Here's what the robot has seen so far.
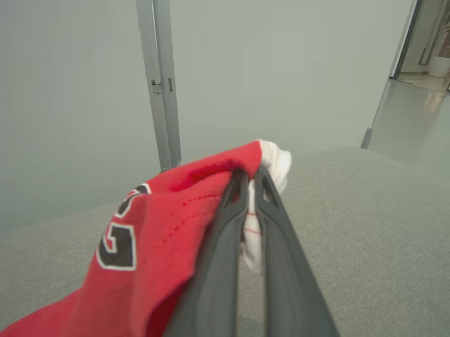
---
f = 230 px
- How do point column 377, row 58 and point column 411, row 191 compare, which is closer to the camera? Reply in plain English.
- Comparing how far point column 377, row 58 and point column 411, row 191 are from the camera, the nearer is point column 411, row 191.
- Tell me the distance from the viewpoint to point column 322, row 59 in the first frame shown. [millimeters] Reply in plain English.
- The camera sees point column 322, row 59 in the first frame shown at a depth of 771 mm.
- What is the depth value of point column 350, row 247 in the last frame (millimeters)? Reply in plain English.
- Point column 350, row 247 in the last frame has a depth from the camera of 304 mm.
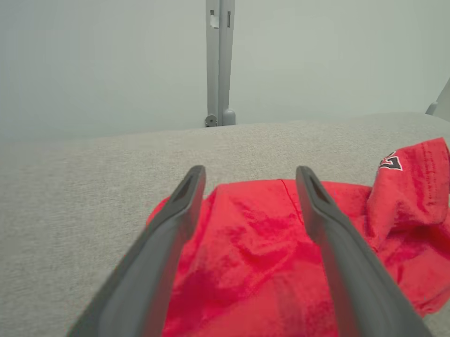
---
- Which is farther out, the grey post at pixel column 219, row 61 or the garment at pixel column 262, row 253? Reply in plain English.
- Comparing the garment at pixel column 262, row 253 and the grey post at pixel column 219, row 61, the more distant object is the grey post.
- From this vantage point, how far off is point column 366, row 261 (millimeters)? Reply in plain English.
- The depth of point column 366, row 261 is 61 mm.
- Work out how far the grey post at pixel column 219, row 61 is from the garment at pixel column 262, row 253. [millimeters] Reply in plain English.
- The segment joining the grey post at pixel column 219, row 61 and the garment at pixel column 262, row 253 has a length of 556 mm.
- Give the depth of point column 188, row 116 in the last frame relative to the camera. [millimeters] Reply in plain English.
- Point column 188, row 116 in the last frame is at a depth of 658 mm.
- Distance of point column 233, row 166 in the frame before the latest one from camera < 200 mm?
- yes
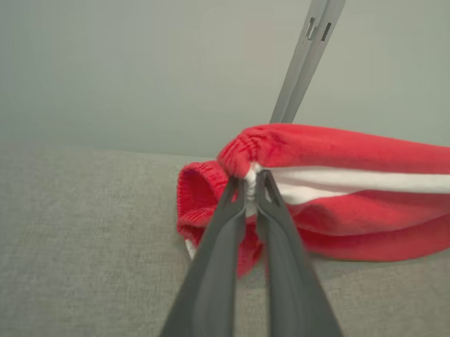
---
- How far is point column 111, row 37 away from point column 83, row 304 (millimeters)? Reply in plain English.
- Between point column 111, row 37 and point column 83, row 304, the distance is 432 mm.
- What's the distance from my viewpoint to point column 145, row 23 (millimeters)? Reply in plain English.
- The z-distance from the camera to point column 145, row 23 is 401 mm.
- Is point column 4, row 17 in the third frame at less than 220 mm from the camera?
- no
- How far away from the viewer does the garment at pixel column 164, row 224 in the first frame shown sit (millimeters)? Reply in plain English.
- The distance from the camera to the garment at pixel column 164, row 224 in the first frame shown is 76 mm.
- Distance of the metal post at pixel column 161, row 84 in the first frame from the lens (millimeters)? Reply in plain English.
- The metal post at pixel column 161, row 84 in the first frame sits 607 mm from the camera.
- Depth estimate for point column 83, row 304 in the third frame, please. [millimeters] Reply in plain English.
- In camera coordinates, point column 83, row 304 in the third frame has a depth of 144 mm.
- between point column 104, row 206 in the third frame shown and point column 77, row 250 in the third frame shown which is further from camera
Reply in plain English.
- For point column 104, row 206 in the third frame shown versus point column 77, row 250 in the third frame shown, the deeper object is point column 104, row 206 in the third frame shown.
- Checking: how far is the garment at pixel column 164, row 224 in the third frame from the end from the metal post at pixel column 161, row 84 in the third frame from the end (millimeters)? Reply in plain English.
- Measured in 3D, the distance from the garment at pixel column 164, row 224 in the third frame from the end to the metal post at pixel column 161, row 84 in the third frame from the end is 600 mm.
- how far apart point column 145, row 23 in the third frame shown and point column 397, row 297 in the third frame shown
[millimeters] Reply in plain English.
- The vector from point column 145, row 23 in the third frame shown to point column 397, row 297 in the third frame shown has a length of 511 mm.
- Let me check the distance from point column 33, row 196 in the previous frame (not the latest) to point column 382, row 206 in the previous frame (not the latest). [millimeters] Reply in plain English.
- Measured in 3D, the distance from point column 33, row 196 in the previous frame (not the latest) to point column 382, row 206 in the previous frame (not the latest) is 313 mm.
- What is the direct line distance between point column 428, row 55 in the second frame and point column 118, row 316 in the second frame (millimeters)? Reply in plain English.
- From point column 428, row 55 in the second frame to point column 118, row 316 in the second frame it is 1126 mm.
